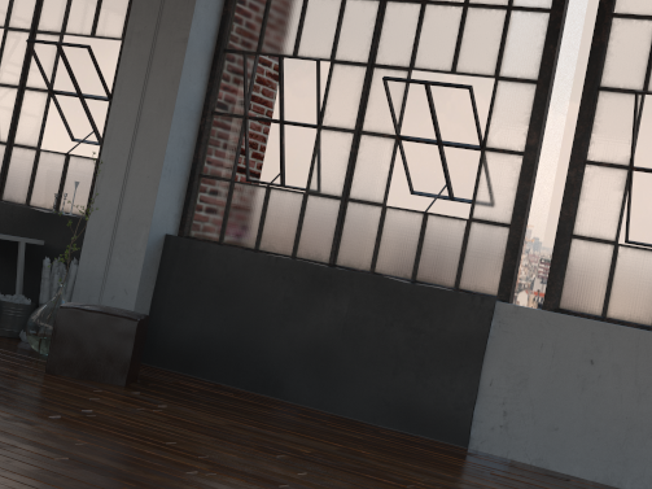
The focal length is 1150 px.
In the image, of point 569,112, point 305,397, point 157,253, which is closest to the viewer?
point 305,397

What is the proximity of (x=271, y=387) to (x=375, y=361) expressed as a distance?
2.54 ft

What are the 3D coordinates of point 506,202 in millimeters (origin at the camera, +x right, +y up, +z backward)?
(1102, 254, -6971)

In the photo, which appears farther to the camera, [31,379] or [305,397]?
[305,397]

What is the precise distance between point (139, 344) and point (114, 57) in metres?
33.9

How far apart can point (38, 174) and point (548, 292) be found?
4.26m

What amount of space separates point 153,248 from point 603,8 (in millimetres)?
3434

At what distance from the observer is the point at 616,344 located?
6.37m

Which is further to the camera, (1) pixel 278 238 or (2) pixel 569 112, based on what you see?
(2) pixel 569 112

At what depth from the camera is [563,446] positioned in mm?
6468

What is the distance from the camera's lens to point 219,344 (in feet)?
25.5

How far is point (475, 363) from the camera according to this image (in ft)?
22.3

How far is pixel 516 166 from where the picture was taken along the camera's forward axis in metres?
6.96

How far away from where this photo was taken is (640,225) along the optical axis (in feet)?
21.7

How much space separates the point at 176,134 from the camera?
26.4ft

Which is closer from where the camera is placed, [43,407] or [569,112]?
[43,407]

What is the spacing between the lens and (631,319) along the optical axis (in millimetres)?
6479

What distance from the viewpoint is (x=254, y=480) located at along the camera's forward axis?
15.8ft

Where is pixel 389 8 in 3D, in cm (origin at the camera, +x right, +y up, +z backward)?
(42, 156, -756)

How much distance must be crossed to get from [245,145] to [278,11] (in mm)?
962

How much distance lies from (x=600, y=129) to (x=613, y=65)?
0.39m

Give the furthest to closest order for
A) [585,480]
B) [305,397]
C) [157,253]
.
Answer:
[157,253]
[305,397]
[585,480]

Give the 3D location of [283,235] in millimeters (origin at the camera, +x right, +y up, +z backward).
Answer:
(-282, 62, -7804)
